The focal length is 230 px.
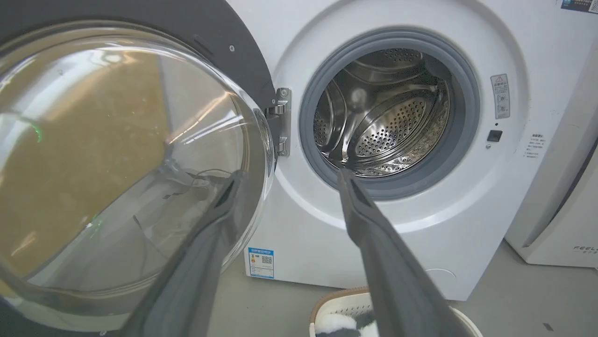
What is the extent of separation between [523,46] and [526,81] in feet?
0.194

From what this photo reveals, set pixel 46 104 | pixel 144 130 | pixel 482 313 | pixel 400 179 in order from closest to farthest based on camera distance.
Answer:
pixel 46 104
pixel 144 130
pixel 400 179
pixel 482 313

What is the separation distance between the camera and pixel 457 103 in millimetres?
419

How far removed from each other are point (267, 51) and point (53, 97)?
0.306 metres

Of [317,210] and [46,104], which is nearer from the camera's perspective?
[46,104]

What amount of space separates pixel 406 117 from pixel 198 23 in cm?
71.4

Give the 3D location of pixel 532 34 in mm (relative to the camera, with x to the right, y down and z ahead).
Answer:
(374, -202, 332)

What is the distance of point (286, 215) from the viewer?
538 millimetres

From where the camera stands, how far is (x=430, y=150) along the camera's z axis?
493 millimetres

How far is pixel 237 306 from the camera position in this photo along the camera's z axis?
606mm

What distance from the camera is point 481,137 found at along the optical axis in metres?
0.426

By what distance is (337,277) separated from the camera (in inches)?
23.83

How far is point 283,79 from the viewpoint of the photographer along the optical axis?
1.419 ft

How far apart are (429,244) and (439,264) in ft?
0.249

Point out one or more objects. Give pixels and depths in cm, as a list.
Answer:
- washing machine [308,234]: 55.3 cm

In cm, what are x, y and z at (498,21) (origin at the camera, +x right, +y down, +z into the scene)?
(31.8, -22.1, 33.6)

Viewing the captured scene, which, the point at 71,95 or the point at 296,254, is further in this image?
the point at 296,254

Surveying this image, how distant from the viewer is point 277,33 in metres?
0.387
